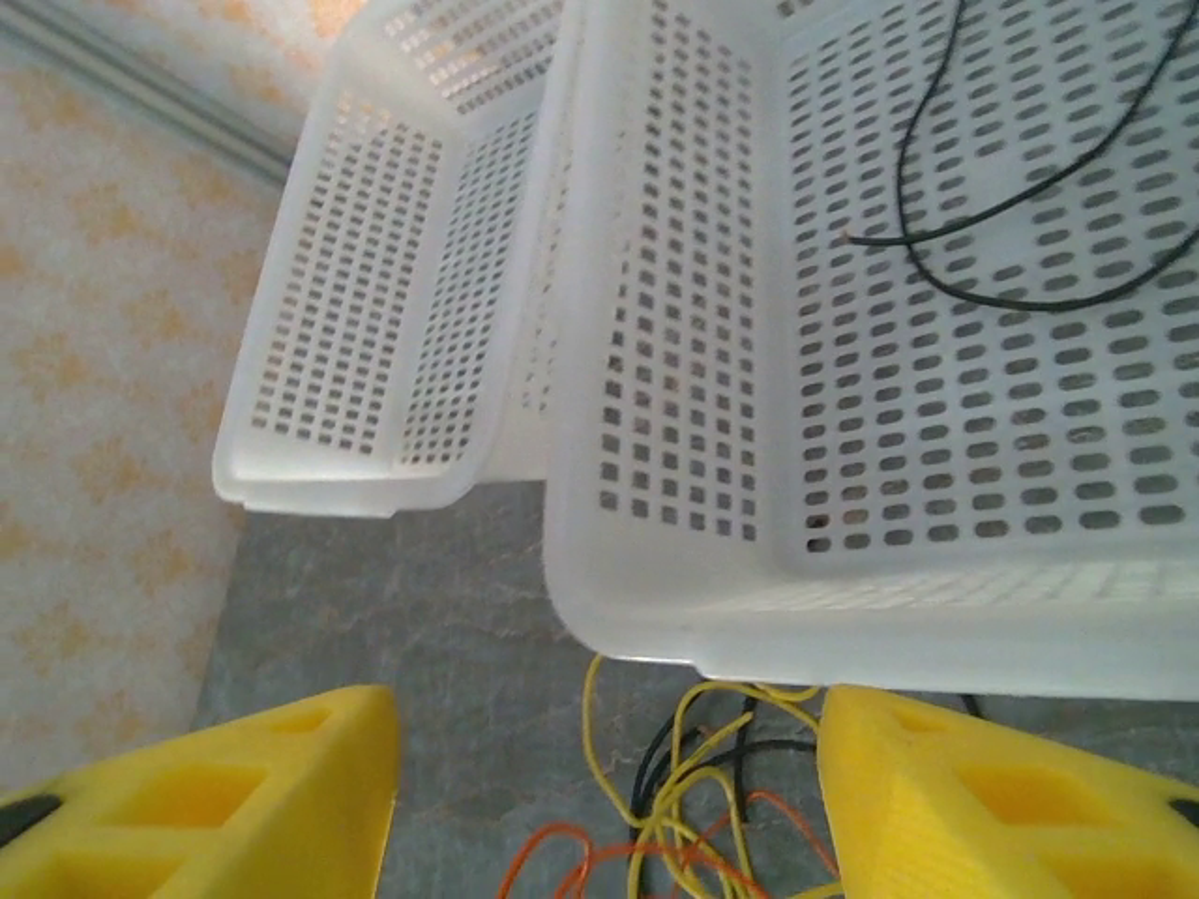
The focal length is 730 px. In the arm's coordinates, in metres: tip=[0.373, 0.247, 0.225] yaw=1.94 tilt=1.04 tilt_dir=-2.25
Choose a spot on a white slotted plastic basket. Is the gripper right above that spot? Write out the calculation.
White slotted plastic basket: pixel (830, 472)
Spot straight below the gripper: (1011, 732)
Offset right in the picture ≈ -0.047 m
Offset up in the picture ≈ 0.098 m
Picture right, in the arm's axes = (cos(yaw), sin(yaw)) = (cos(1.94), sin(1.94)) = (-0.361, 0.933)
Picture up, in the arm's axes = (-sin(yaw), cos(yaw)) = (-0.933, -0.361)
Move = offset right × picture right + offset up × picture up = -0.047 × (-0.361, 0.933) + 0.098 × (-0.933, -0.361) = (-0.074, -0.079) m
Target = tip + move = (0.373, 0.247) + (-0.074, -0.079) = (0.299, 0.168) m
Distance to move = √((-0.074)² + (-0.079)²) = 0.108 m
Lined up (within 0.02 m)? 0.108 ≥ 0.02, so no
